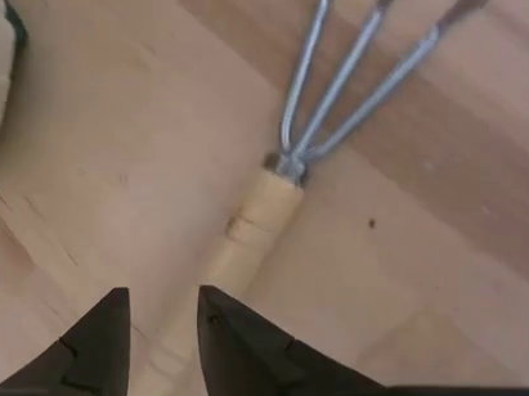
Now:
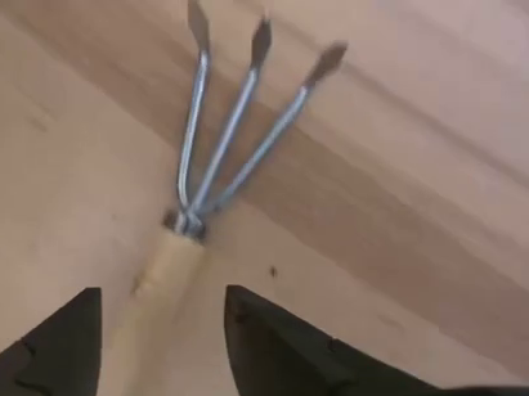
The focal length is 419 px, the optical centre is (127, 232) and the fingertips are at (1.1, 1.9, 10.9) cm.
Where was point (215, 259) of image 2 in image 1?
[314, 203]
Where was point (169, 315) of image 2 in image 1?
[261, 255]
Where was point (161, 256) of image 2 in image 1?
[259, 197]
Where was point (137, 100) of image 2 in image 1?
[246, 41]
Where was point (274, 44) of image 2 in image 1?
out of view
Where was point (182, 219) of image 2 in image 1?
[283, 162]
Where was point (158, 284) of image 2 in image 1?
[254, 225]
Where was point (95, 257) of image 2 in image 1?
[191, 194]
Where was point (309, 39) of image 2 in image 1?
out of view
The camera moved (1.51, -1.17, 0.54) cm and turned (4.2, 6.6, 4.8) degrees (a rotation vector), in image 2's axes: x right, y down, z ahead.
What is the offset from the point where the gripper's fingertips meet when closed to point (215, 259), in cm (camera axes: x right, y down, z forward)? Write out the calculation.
Match in image 1: (314, 203)
Lens distortion: small
With the camera's turn undone = (314, 203) rotated by (-4.2, -6.6, -4.8) degrees = (257, 221)
Parallax in x = 257 - 215 = 42 px
Pixels from centre = 257 - 127 = 130 px
Depth = (focal length * move right - pixels from centre * move ahead) / parallax = (419 * 1.51 - 130 * 0.54) / 42 = (632.69 - 70.2) / 42 = 562.49 / 42 = 13.4 cm
Right of the camera = (x - centre x) * depth / focal length = (215 - 127) * 13.4 / 419 = 2.8 cm
Down from the camera = (y - centre y) * depth / focal length = (259 - 232) * 13.4 / 419 = 0.9 cm
From the fingertips = (right, down, depth) - fingertips = (2.8, 0.9, 13.4) - (1.1, 1.9, 10.9) = (1.7, -1.0, 2.5) cm
Between the fingers? no
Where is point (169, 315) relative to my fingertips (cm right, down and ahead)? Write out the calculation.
Match in image 1: (261, 255)
Lens distortion: small
With the camera's turn undone = (261, 255) rotated by (-4.2, -6.6, -4.8) degrees = (213, 276)
Parallax in x = 213 - 169 = 44 px
Pixels from centre = 213 - 127 = 86 px
Depth = (focal length * move right - pixels from centre * move ahead) / parallax = (419 * 1.51 - 86 * 0.54) / 44 = (632.69 - 46.44) / 44 = 586.25 / 44 = 13.3 cm
Right of the camera = (x - centre x) * depth / focal length = (169 - 127) * 13.3 / 419 = 1.3 cm
Down from the camera = (y - centre y) * depth / focal length = (315 - 232) * 13.3 / 419 = 2.6 cm
From the fingertips = (right, down, depth) - fingertips = (1.3, 2.6, 13.3) - (1.1, 1.9, 10.9) = (0.2, 0.7, 2.4) cm
Between the fingers? no
